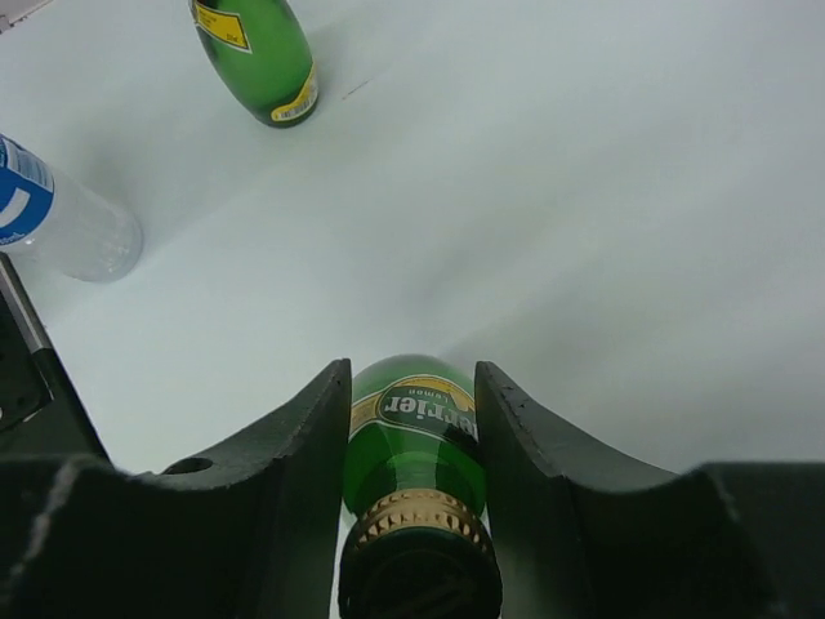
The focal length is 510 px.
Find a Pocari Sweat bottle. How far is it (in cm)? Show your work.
Position in the image: (72, 231)
Opposite edges: (32, 257), (76, 184)
Size in the image = sqrt((76 - 32)**2 + (257 - 184)**2) = 85 px
True size ~ 5.6 cm
Distance = focal length * true size / size in the image = 510 * 5.6 / 85 = 33.6 cm
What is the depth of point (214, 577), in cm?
5.3
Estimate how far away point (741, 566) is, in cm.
3.1
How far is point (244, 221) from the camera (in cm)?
40.1
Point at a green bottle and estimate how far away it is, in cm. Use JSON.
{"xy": [253, 39], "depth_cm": 32.1}
